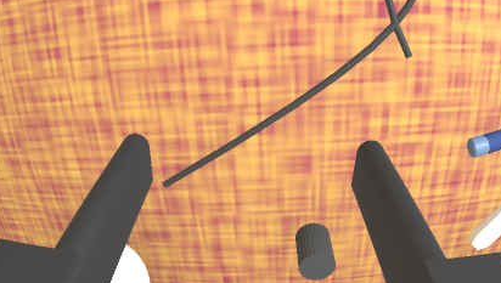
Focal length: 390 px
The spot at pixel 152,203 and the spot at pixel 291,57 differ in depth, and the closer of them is the spot at pixel 291,57.
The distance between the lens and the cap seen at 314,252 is 19.1 centimetres.
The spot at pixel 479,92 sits 17.8 centimetres from the camera.
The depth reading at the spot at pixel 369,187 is 10.0 centimetres.
